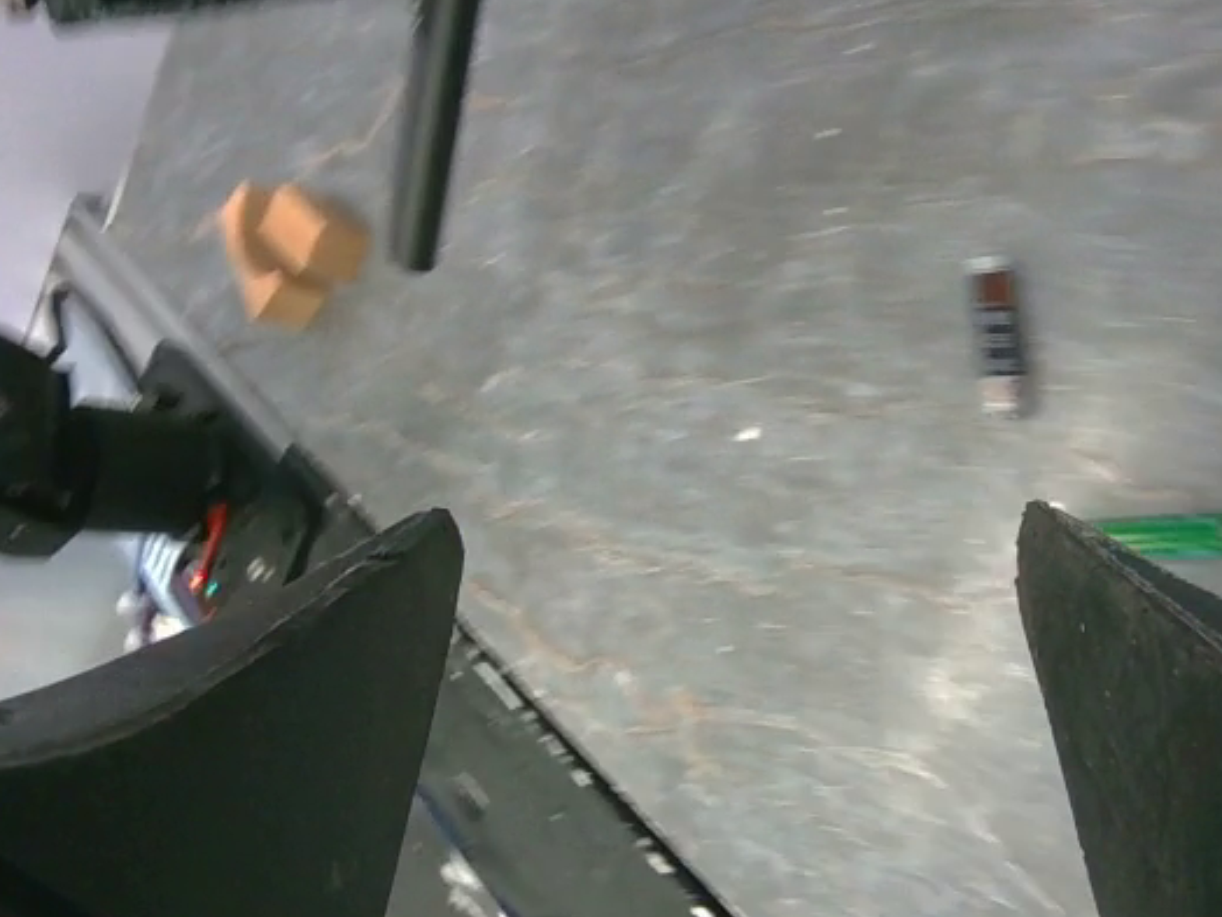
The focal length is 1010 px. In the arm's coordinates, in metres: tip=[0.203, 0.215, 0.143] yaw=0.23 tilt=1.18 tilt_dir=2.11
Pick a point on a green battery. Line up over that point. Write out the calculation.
Green battery: pixel (1204, 533)
Spot straight below the gripper: (1052, 564)
Error right in the image ~ 0.037 m
Error up in the image ~ 0.006 m
Image right, in the arm's axes = (cos(yaw), sin(yaw)) = (cos(0.23), sin(0.23)) = (0.974, 0.228)
Image up, in the arm's axes = (-sin(yaw), cos(yaw)) = (-0.228, 0.974)
Move = error right * image right + error up * image up = 0.037 * (0.974, 0.228) + 0.006 * (-0.228, 0.974) = (0.035, 0.014) m
New position = tip + move = (0.203, 0.215) + (0.035, 0.014) = (0.238, 0.229) m
Length of the move = sqrt(0.035**2 + 0.014**2) = 0.038 m
Lined up to begin with (within 0.02 m)? 0.038 >= 0.02, so no
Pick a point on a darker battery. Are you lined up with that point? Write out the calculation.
Darker battery: pixel (992, 271)
Spot straight below the gripper: (1052, 564)
Error right in the image ~ -0.008 m
Error up in the image ~ 0.078 m
Image right, in the arm's axes = (cos(yaw), sin(yaw)) = (cos(0.23), sin(0.23)) = (0.974, 0.228)
Image up, in the arm's axes = (-sin(yaw), cos(yaw)) = (-0.228, 0.974)
Move = error right * image right + error up * image up = -0.008 * (0.974, 0.228) + 0.078 * (-0.228, 0.974) = (-0.026, 0.074) m
New position = tip + move = (0.203, 0.215) + (-0.026, 0.074) = (0.177, 0.289) m
Length of the move = sqrt((-0.026)**2 + 0.074**2) = 0.078 m
Lined up (within 0.02 m)? 0.078 >= 0.02, so no
